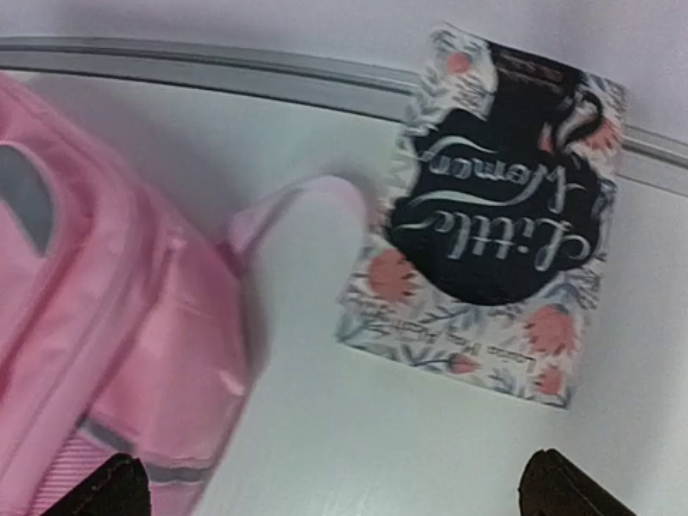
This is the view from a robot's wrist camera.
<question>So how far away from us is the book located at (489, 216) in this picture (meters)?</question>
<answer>0.251 meters</answer>
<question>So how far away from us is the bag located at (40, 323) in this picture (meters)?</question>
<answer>0.209 meters</answer>
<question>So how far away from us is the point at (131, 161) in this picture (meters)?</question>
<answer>0.341 meters</answer>
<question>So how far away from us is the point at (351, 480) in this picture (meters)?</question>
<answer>0.258 meters</answer>
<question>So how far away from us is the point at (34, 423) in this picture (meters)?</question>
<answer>0.206 meters</answer>
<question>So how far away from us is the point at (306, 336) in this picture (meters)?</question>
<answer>0.282 meters</answer>
